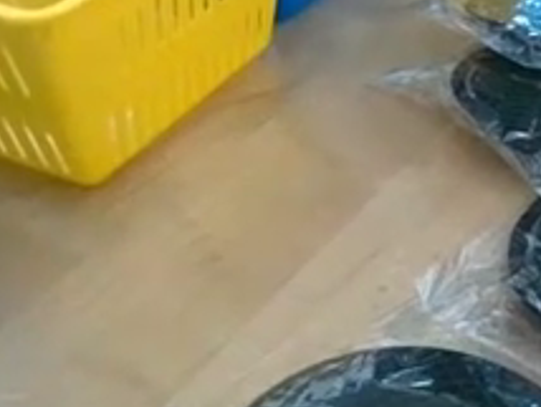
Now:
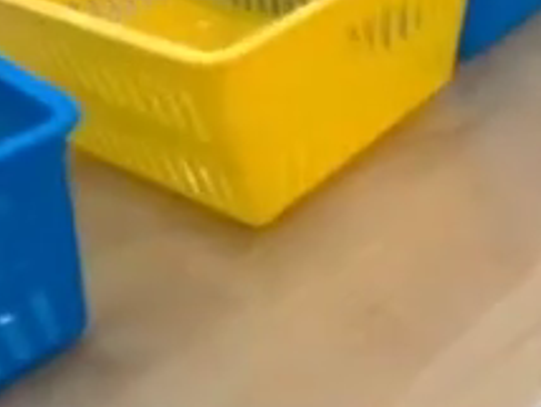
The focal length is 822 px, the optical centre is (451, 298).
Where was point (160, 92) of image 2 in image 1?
out of view
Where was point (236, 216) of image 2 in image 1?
[66, 176]
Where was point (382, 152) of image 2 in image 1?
[209, 111]
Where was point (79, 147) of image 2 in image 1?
out of view
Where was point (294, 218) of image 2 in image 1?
[126, 176]
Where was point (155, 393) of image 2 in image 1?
[0, 345]
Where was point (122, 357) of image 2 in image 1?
out of view
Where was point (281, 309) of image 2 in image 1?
[122, 260]
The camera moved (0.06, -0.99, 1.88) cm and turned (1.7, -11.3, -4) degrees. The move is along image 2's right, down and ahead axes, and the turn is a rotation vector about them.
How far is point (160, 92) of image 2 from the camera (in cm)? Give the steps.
Match in image 1: out of view, so can't triangulate
Depth ≈ 18.8 cm
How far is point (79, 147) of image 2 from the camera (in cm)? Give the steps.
Match in image 1: out of view, so can't triangulate
Depth ≈ 24.6 cm
